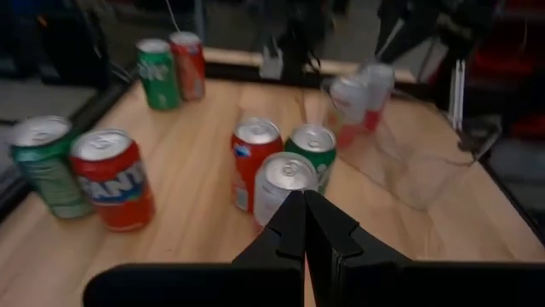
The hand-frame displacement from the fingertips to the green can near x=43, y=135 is 25.4 cm to the left, 2.2 cm down and 17.9 cm forward.
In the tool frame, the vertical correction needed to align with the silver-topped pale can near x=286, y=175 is 5.5 cm down.
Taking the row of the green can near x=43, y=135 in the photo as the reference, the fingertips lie below it.
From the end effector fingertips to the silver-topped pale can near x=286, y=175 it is 16.3 cm.
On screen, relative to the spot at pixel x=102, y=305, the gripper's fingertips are higher.
